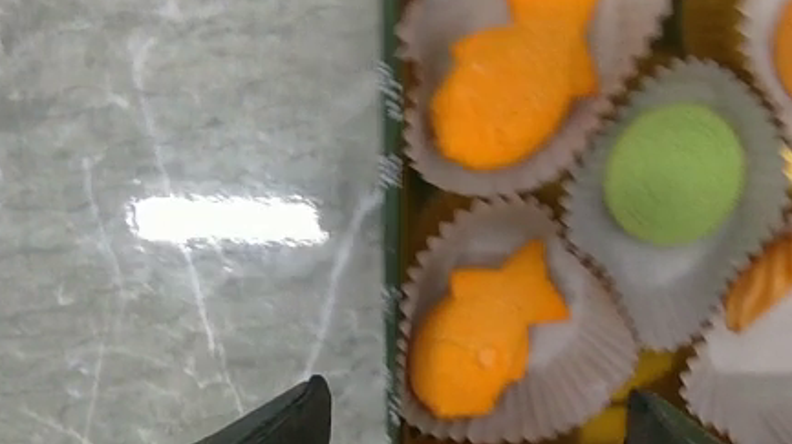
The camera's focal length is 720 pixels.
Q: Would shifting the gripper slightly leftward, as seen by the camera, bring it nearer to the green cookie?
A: no
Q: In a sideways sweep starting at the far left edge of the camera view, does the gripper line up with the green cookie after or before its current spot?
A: after
